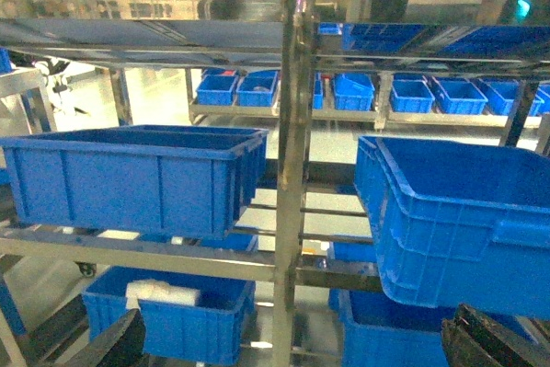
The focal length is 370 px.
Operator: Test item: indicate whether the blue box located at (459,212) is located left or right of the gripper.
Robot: right
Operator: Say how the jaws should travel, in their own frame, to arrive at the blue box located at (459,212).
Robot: right 0.230 m, then down 0.143 m, then forward 0.331 m
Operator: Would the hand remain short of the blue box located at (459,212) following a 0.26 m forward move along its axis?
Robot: yep
